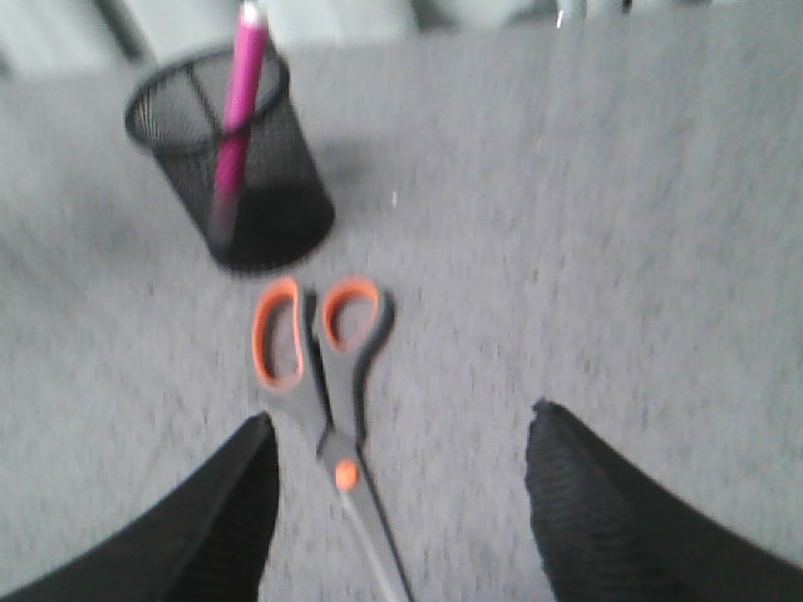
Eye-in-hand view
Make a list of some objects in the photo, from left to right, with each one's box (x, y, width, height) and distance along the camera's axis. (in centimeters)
- black mesh pencil cup: [125, 45, 209, 226], 36.3 cm
- pink pen: [208, 1, 61, 249], 31.4 cm
- gray and orange scissors: [252, 277, 160, 325], 29.5 cm

